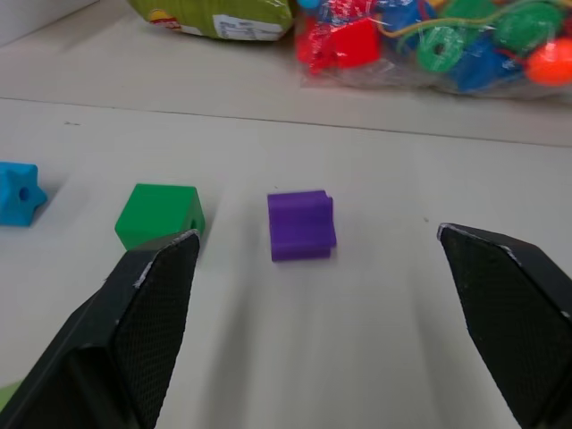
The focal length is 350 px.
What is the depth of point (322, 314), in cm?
15.0
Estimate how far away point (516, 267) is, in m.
0.069
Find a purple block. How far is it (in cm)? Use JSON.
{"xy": [302, 225], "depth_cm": 16.4}
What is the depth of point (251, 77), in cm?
29.5
